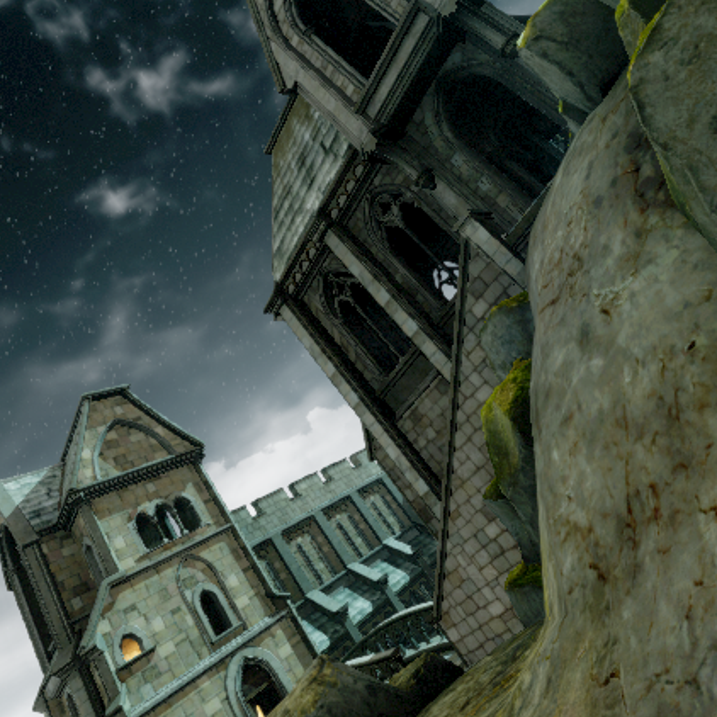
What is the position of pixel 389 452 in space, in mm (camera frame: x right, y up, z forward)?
(906, -2854, 17161)

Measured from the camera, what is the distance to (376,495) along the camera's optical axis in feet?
117

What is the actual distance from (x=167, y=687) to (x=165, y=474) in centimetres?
884

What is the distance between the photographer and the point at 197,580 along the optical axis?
2356cm

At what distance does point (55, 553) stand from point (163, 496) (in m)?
4.93

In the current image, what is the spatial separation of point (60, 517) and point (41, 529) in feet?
3.09

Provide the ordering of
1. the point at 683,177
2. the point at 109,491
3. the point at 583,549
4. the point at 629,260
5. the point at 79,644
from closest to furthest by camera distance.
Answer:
the point at 683,177 → the point at 583,549 → the point at 629,260 → the point at 79,644 → the point at 109,491

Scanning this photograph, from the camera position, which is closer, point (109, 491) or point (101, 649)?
point (101, 649)

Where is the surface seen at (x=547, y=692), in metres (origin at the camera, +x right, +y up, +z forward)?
(1.52, -2.69, 4.73)

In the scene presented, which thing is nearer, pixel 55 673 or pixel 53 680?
pixel 55 673

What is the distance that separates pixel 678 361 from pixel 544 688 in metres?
2.92

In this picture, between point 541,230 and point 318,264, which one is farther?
point 318,264

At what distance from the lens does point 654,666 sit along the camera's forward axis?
3.65 m

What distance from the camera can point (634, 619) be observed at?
4031 millimetres

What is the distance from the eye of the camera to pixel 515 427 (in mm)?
7456

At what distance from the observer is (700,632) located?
341cm

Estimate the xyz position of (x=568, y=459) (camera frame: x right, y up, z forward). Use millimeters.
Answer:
(2068, -984, 5655)

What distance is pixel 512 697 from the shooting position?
18.0 feet

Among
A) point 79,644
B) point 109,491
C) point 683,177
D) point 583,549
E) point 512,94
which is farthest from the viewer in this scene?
point 109,491

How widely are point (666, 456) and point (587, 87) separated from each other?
6.03 metres

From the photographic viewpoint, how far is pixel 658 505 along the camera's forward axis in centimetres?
430

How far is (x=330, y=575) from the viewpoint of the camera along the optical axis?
30.0 m

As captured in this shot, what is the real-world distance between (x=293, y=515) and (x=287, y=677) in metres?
9.31
